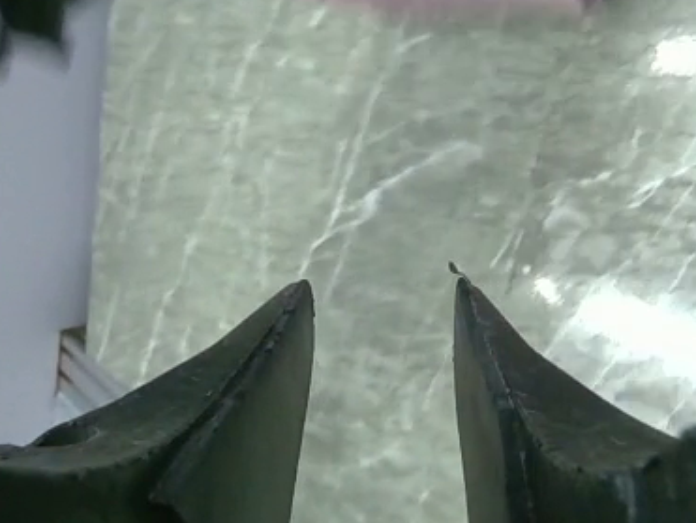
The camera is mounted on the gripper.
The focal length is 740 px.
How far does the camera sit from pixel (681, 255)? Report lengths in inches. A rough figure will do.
13
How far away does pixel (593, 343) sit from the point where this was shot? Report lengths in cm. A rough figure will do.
36
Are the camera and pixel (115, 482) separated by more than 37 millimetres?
Yes.
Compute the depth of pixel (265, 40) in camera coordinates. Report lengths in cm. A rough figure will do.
53
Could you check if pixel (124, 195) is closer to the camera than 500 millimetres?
No.
